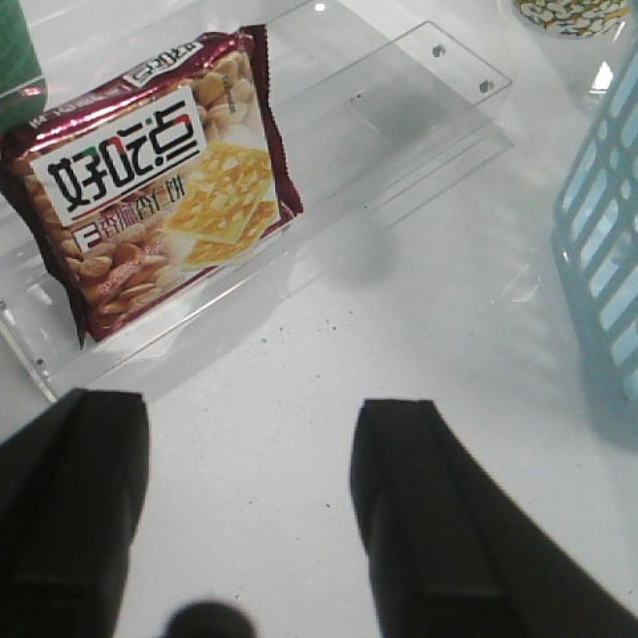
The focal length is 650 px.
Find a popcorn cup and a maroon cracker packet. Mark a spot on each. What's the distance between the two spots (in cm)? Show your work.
Popcorn cup: at (577, 23), depth: about 48.5 cm
Maroon cracker packet: at (149, 182), depth: about 30.8 cm
Offset across the image: about 32.3 cm
Depth offset = 48.5 - 30.8 = 17.7 cm
Total distance = sqrt(offset across the image^2 + depth offset^2) = sqrt(32.3^2 + 17.7^2) = 36.8 cm
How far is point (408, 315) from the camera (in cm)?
37.8
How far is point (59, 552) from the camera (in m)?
0.078
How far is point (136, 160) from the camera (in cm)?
29.8
